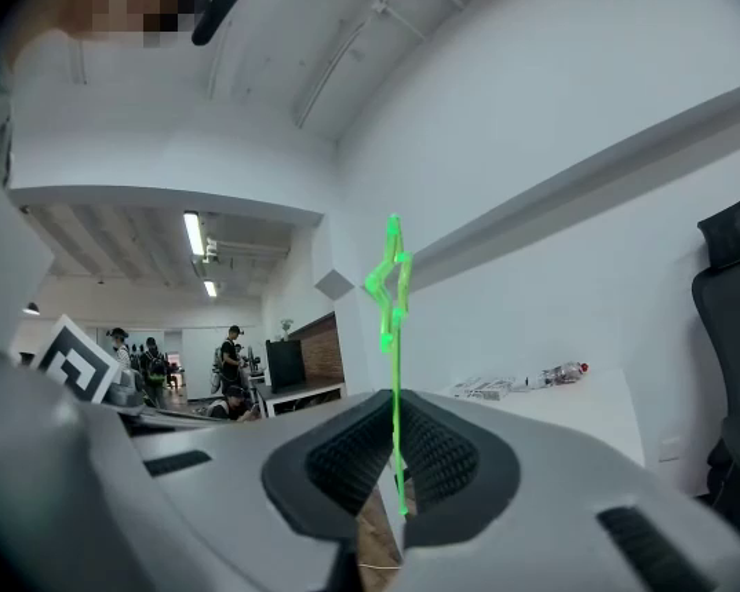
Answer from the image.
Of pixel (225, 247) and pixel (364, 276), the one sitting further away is pixel (225, 247).
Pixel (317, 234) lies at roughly 1.74 m from the camera.
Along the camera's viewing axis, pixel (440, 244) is 0.98 m out.
